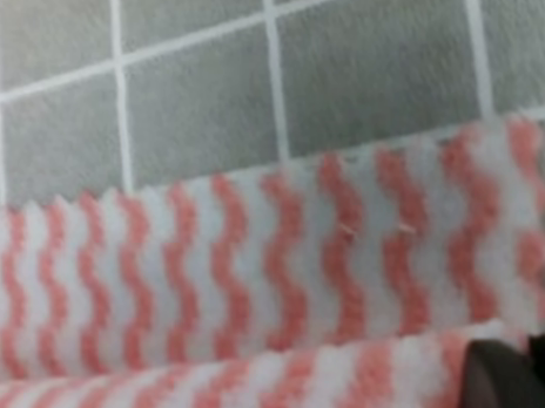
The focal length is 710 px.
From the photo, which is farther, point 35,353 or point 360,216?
point 35,353

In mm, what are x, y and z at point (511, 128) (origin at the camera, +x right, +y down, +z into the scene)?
(49, -16, 153)

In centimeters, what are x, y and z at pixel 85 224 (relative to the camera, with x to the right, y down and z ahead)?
(-5.3, 0.6, 19.8)

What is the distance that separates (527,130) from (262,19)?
71 mm

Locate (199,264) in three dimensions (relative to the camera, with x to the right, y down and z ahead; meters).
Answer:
(-0.019, 0.015, 0.181)

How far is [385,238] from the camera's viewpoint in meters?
0.161

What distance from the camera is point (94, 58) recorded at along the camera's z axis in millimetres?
206

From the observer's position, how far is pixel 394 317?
0.515 ft

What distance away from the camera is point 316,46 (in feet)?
0.579

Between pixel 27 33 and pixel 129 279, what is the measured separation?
0.086 meters

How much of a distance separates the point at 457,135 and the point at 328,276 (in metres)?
0.042

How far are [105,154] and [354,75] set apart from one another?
2.92 inches

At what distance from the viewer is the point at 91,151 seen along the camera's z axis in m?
0.203

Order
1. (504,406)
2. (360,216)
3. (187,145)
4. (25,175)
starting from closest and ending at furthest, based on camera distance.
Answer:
(504,406) → (360,216) → (187,145) → (25,175)

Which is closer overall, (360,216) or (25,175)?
(360,216)

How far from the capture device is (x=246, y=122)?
18.2 cm

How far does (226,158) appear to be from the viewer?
0.184 metres

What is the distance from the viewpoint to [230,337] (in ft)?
0.571

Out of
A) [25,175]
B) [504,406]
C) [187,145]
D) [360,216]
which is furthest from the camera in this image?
[25,175]

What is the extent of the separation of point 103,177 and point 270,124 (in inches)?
2.07

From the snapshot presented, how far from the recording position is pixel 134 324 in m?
0.187

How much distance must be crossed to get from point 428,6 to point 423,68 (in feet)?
0.046
